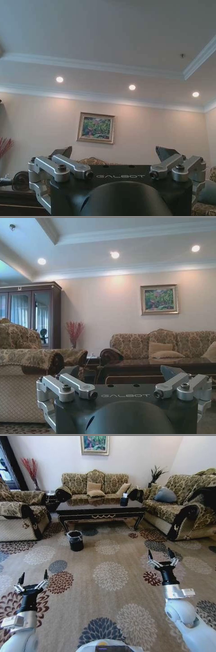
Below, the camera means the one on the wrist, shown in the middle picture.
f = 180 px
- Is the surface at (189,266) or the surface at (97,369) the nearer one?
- The surface at (97,369).
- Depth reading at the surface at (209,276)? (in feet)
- 12.4 feet.
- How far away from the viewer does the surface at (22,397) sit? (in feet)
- 5.1 feet.
